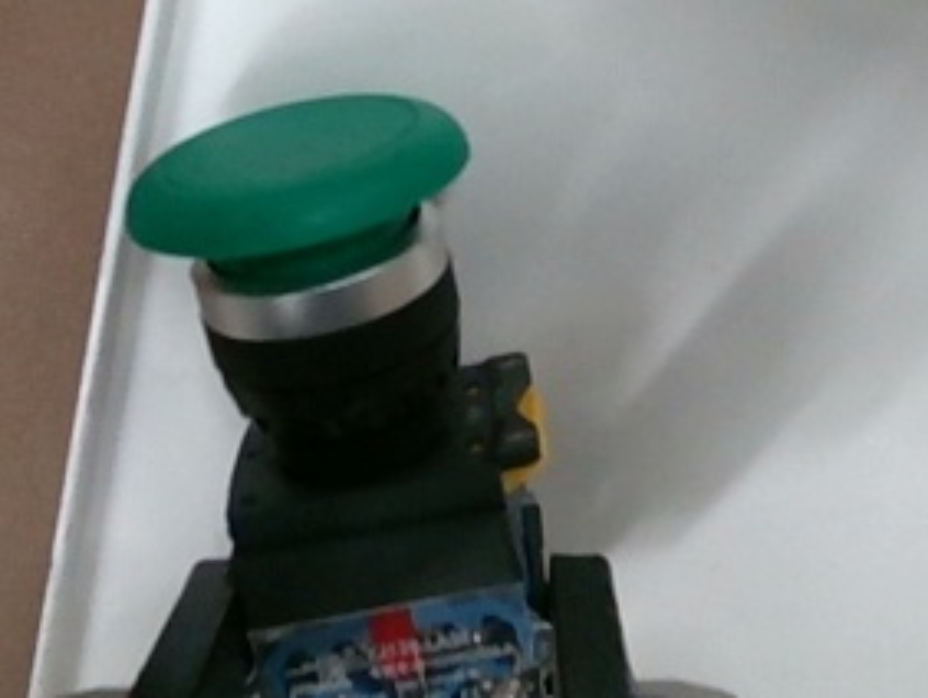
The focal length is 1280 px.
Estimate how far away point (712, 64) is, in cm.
15.8
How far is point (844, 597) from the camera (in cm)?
17.9
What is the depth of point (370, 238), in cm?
13.5
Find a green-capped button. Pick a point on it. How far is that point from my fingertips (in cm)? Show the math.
Where the fingertips would meet: at (398, 623), depth ≈ 16.4 cm
Green-capped button: at (294, 195), depth ≈ 13.1 cm
Forward = object depth - fingertip depth = 13.1 - 16.4 = -3.3 cm
Right of the fingertips ≈ -0.8 cm
Down from the fingertips ≈ -5.6 cm
Distance = √(forward² + right² + down²) = √((-3.3)² + (-0.8)² + (-5.6)²) = 6.5 cm
